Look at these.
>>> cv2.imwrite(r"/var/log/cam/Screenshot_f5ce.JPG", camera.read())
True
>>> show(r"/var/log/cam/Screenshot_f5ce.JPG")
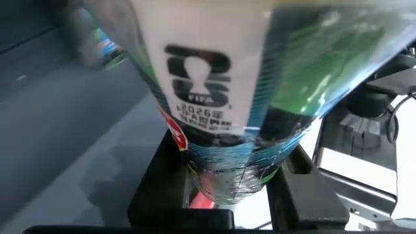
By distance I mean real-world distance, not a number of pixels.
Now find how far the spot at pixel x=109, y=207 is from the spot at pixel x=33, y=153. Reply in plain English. The estimated distance from the spot at pixel x=109, y=207 to the spot at pixel x=33, y=153 is 118 millimetres.
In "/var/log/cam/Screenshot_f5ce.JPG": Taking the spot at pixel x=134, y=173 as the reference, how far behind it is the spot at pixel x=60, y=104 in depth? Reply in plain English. The additional distance from the camera to the spot at pixel x=60, y=104, beyond the spot at pixel x=134, y=173, is 44 millimetres.
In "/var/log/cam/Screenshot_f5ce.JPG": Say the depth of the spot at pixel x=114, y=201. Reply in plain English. The camera sees the spot at pixel x=114, y=201 at a depth of 235 millimetres.
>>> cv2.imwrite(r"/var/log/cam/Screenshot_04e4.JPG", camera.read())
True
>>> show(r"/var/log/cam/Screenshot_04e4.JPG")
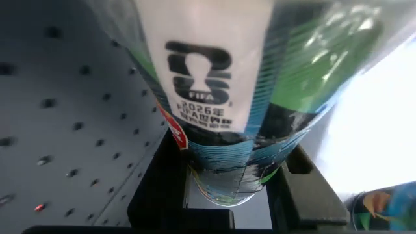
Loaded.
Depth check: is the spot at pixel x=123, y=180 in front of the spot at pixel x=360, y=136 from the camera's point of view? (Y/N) Y
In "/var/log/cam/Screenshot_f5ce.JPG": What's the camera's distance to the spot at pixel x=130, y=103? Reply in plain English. Along the camera's viewing axis, the spot at pixel x=130, y=103 is 318 millimetres out.
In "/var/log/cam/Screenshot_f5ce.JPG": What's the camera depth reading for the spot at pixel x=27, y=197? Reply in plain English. The range from the camera to the spot at pixel x=27, y=197 is 223 millimetres.
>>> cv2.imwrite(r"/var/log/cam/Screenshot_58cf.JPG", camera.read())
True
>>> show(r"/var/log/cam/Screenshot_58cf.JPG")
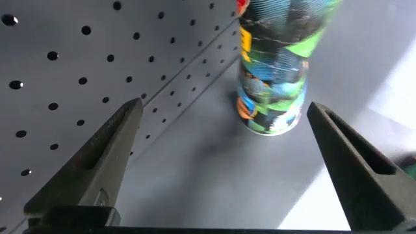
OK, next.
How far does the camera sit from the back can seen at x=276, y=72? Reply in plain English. The distance from the camera to the back can seen at x=276, y=72 is 162 millimetres.
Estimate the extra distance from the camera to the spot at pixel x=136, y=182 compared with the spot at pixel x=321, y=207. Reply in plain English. The spot at pixel x=136, y=182 is farther from the camera than the spot at pixel x=321, y=207 by 36 millimetres.
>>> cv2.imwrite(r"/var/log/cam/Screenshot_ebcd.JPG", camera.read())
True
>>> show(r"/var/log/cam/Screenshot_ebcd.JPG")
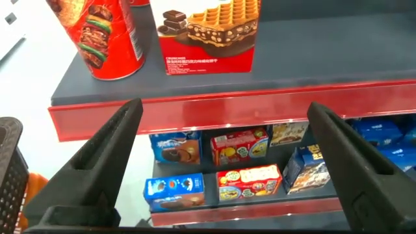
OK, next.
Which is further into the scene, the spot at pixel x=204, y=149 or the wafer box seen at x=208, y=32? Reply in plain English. Comparing the spot at pixel x=204, y=149 with the wafer box seen at x=208, y=32, the object at greater depth is the spot at pixel x=204, y=149.
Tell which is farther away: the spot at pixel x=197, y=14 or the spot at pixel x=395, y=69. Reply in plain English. From the camera's viewpoint, the farther of the spot at pixel x=197, y=14 and the spot at pixel x=395, y=69 is the spot at pixel x=395, y=69.
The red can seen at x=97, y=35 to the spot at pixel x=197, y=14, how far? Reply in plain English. The estimated distance from the spot at pixel x=197, y=14 to the red can seen at x=97, y=35 is 105 millimetres.
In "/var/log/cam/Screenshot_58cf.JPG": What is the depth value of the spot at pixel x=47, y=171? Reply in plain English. Judging by eye, the spot at pixel x=47, y=171 is 164 millimetres from the camera.
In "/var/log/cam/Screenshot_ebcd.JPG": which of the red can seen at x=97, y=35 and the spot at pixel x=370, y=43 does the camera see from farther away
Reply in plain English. Of the red can seen at x=97, y=35 and the spot at pixel x=370, y=43, the one sitting further away is the spot at pixel x=370, y=43.
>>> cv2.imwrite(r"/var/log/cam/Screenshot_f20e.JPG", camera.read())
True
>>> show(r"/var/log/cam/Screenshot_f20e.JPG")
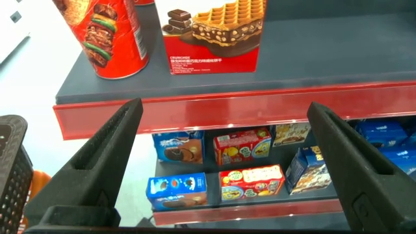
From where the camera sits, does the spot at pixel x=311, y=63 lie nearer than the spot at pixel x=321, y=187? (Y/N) Y
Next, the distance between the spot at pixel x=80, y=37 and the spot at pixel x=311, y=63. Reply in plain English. Going straight from the spot at pixel x=80, y=37 to the spot at pixel x=311, y=63 covers 254 millimetres.
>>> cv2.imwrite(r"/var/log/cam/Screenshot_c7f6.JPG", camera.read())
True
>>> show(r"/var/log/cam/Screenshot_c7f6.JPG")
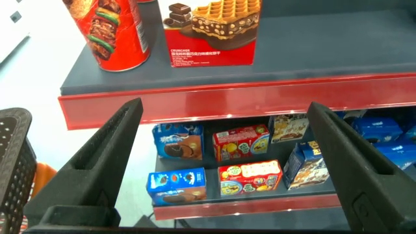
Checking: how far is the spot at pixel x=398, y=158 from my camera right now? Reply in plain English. In this image, the depth of the spot at pixel x=398, y=158 is roughly 500 millimetres.
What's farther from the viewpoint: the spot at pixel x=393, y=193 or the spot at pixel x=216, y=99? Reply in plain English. Of the spot at pixel x=393, y=193 and the spot at pixel x=216, y=99, the camera is farther from the spot at pixel x=216, y=99.
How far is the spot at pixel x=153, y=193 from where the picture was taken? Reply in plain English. Judging by eye, the spot at pixel x=153, y=193 is 504 millimetres from the camera.
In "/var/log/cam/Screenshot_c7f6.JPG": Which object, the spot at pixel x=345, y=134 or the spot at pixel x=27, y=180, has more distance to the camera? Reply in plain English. Between the spot at pixel x=27, y=180 and the spot at pixel x=345, y=134, the one that lies farther from the camera is the spot at pixel x=27, y=180.
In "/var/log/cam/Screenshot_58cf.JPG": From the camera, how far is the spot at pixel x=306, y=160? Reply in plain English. The distance between the lens and the spot at pixel x=306, y=160 is 211 millimetres.
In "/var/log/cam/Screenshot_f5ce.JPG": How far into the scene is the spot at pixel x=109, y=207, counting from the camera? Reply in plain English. Judging by eye, the spot at pixel x=109, y=207 is 230 millimetres from the camera.
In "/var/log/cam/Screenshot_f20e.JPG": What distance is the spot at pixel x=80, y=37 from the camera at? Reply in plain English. The camera sees the spot at pixel x=80, y=37 at a depth of 217 millimetres.
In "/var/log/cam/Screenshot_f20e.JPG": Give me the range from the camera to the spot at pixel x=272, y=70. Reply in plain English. The z-distance from the camera to the spot at pixel x=272, y=70 is 244 millimetres.
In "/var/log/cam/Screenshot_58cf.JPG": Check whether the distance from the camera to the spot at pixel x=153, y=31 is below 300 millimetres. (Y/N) Y
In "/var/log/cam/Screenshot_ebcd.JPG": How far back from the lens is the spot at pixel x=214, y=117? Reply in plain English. The spot at pixel x=214, y=117 sits 240 millimetres from the camera.
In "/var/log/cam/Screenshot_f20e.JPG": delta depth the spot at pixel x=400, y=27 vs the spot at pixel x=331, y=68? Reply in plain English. From the viewpoint, the spot at pixel x=400, y=27 is farther than the spot at pixel x=331, y=68 by approximately 54 millimetres.
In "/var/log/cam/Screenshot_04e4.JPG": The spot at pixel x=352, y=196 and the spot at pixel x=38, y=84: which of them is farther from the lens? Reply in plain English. Out of the spot at pixel x=352, y=196 and the spot at pixel x=38, y=84, the one further from the camera is the spot at pixel x=352, y=196.
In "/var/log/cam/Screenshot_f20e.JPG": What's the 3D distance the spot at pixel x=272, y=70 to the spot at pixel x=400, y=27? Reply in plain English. Measured point to point, the spot at pixel x=272, y=70 and the spot at pixel x=400, y=27 are 213 millimetres apart.
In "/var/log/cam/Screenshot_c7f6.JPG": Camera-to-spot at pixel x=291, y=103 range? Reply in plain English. Looking through the camera, the spot at pixel x=291, y=103 is about 250 millimetres away.
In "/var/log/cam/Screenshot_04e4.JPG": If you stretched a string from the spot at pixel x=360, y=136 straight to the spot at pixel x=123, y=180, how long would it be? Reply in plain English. From the spot at pixel x=360, y=136 to the spot at pixel x=123, y=180 it is 287 millimetres.
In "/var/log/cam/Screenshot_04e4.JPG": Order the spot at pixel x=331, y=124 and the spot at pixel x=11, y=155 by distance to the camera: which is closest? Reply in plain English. Between the spot at pixel x=331, y=124 and the spot at pixel x=11, y=155, the lens is nearest to the spot at pixel x=11, y=155.
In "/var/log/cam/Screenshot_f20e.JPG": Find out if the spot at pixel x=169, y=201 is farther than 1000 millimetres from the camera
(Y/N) N
